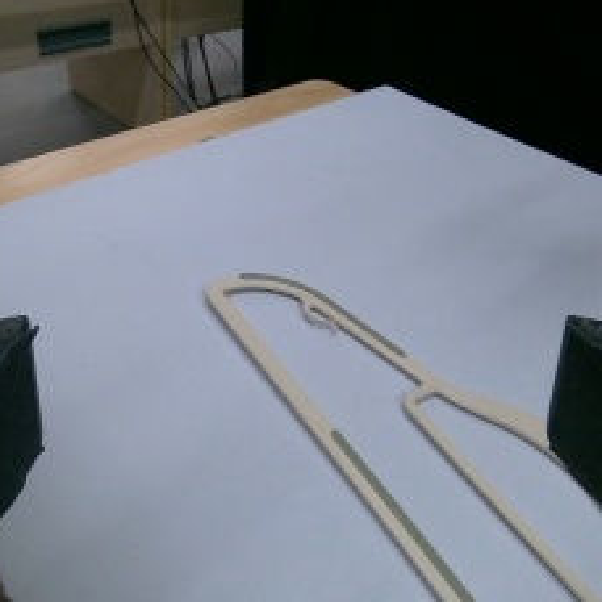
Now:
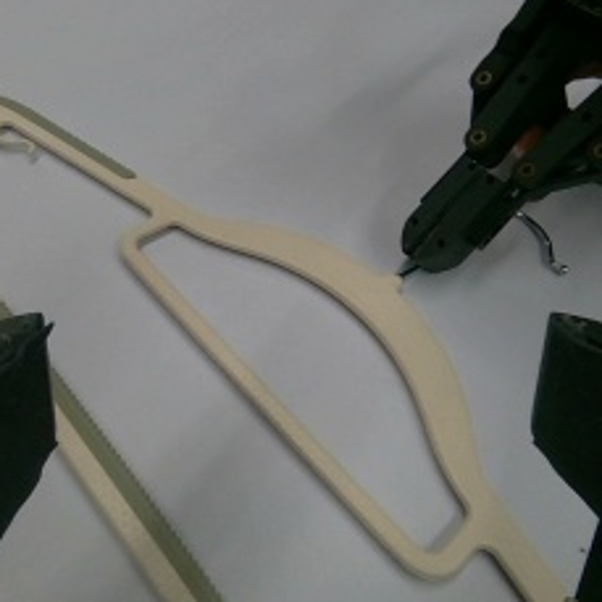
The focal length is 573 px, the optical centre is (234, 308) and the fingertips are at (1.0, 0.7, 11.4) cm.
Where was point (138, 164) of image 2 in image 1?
[404, 345]
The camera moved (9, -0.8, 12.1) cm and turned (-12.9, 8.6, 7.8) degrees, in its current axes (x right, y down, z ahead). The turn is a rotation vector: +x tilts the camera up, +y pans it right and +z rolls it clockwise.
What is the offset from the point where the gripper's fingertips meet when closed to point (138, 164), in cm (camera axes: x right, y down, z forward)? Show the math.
Same point in image 1: (404, 345)
Lens distortion: small
Corrected for the turn = (404, 345) rotated by (12.9, -8.6, -7.8) degrees = (310, 199)
Parallax in x = 310 − 138 = 172 px
Pixels from centre = 310 − 234 = 76 px
Depth = (focal length × move right − pixels from centre × move ahead) ÷ parallax = (573 × 9 − 76 × 12.1) ÷ 172 = (5157 − 919.6) ÷ 172 = 4237.4 ÷ 172 = 24.6 cm
Right of the camera = (x − centre x) × depth ÷ focal length = (138 − 234) × 24.6 ÷ 573 = -4.1 cm
Down from the camera = (y − centre y) × depth ÷ focal length = (164 − 308) × 24.6 ÷ 573 = -6.2 cm
From the fingertips = (right, down, depth) − fingertips = (-4.1, -6.2, 24.6) − (1.0, 0.7, 11.4) = (-5.1, -6.9, 13.2) cm
Is that point where the fingertips would close? no
